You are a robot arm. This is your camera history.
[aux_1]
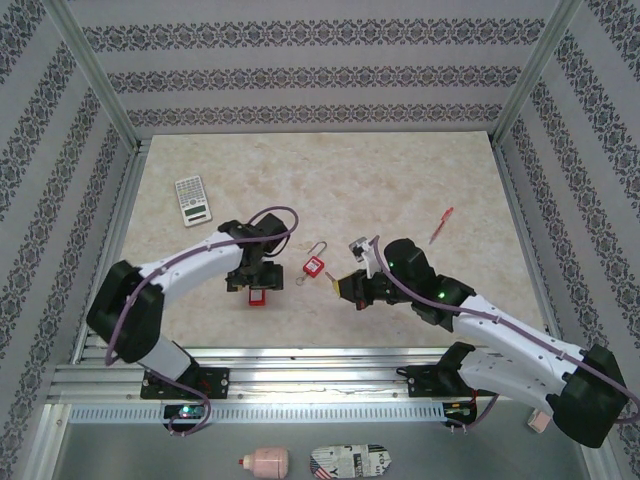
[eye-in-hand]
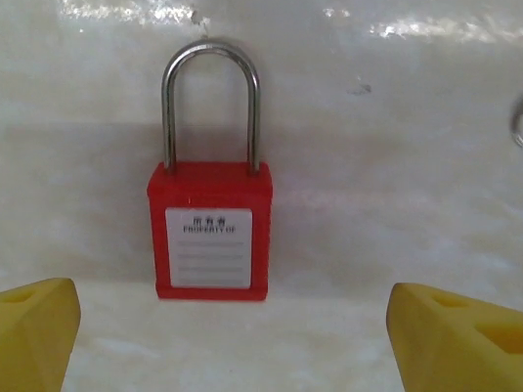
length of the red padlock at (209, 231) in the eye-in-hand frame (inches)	3.4
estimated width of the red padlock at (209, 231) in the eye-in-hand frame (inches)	1.5
